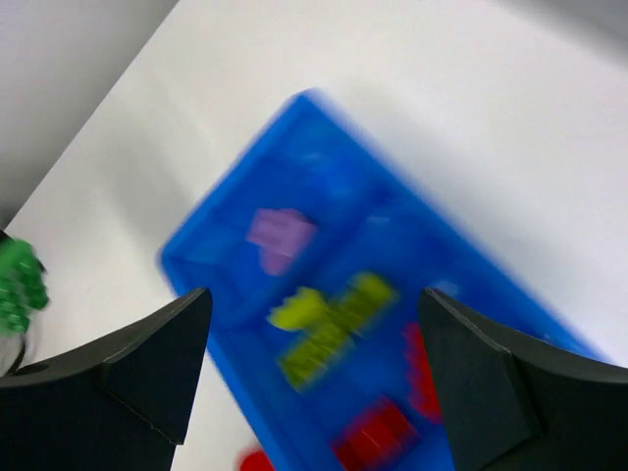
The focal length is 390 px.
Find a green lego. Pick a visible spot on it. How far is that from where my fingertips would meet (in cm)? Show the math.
Where the fingertips would meet: at (313, 296), depth: about 14.9 cm
Green lego: at (23, 289), depth: about 21.4 cm
Forward = object depth - fingertip depth = 21.4 - 14.9 = 6.5 cm
Right of the fingertips: about -16.5 cm
Down from the fingertips: about 0.6 cm
Distance = sqrt(forward^2 + right^2 + down^2) = sqrt(6.5^2 + (-16.5)^2 + 0.6^2) = 17.7 cm
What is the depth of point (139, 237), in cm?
48.2
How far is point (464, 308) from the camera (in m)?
0.117
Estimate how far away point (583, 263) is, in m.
0.280
